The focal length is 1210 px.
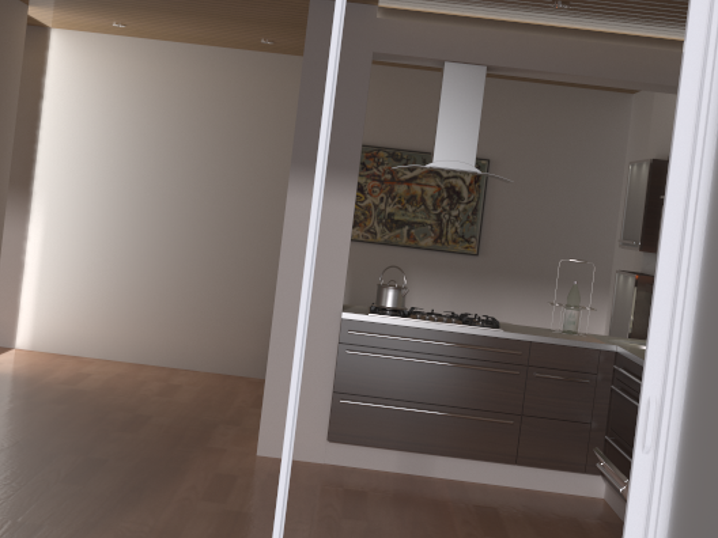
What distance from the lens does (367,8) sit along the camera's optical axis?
698 cm

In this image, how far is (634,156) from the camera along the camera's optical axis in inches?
380

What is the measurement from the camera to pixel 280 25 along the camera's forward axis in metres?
8.23

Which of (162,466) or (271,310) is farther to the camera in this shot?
(271,310)

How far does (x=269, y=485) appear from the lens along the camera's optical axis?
21.1 ft

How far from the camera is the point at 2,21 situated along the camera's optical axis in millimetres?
8120

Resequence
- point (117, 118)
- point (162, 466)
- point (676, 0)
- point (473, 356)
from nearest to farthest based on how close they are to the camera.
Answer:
point (676, 0) → point (162, 466) → point (473, 356) → point (117, 118)

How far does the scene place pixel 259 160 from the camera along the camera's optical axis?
32.7 feet

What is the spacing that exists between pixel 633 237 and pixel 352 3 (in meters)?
2.50

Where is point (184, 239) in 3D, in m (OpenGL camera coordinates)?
(-1.46, 0.24, -9.99)

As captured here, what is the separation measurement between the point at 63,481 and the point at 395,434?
1.99 metres

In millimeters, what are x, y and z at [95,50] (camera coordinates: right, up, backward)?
(-2189, 1815, -9905)

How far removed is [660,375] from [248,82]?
22.2 feet

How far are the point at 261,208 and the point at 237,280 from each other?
0.63 metres

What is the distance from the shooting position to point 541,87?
9925 millimetres

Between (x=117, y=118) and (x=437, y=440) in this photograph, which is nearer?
(x=437, y=440)

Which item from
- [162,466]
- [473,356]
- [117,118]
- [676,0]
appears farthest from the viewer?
[117,118]

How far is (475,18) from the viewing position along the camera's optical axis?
23.0ft

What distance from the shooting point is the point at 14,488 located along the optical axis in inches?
226

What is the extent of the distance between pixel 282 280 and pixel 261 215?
117 inches

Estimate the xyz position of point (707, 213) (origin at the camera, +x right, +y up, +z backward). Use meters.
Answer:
(1.03, 0.16, -3.59)

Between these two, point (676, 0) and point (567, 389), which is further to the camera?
point (567, 389)

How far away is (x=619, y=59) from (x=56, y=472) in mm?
3886
